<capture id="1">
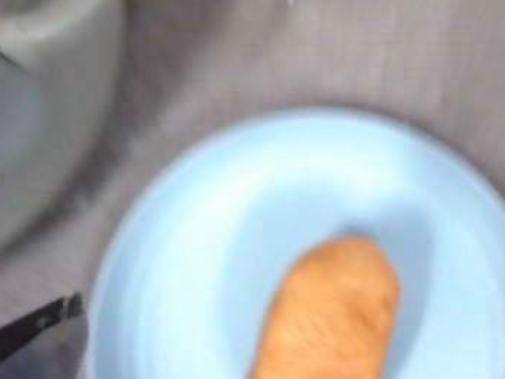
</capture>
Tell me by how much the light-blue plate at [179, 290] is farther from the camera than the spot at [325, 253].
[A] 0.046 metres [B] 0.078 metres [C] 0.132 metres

A

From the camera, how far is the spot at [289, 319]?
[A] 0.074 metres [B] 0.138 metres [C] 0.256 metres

C

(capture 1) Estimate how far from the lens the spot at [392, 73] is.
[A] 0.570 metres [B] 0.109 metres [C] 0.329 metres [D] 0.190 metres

C

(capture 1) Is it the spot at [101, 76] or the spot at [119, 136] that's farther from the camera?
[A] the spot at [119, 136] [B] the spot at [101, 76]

A

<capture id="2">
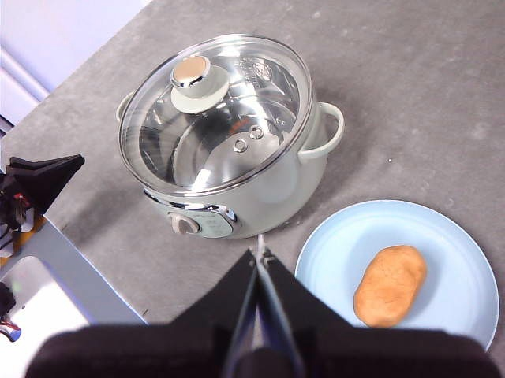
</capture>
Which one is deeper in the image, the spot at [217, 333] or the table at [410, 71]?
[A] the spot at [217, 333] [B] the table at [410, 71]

B

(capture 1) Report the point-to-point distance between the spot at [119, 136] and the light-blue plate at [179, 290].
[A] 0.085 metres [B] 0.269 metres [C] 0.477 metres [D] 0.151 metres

A

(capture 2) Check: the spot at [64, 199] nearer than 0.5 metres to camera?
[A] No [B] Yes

A

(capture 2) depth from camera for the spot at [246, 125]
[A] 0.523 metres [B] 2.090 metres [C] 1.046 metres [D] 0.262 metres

A

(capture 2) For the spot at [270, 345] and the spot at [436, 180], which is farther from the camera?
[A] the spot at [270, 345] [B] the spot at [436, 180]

B

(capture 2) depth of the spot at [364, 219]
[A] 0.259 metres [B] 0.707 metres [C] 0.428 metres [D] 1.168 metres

C

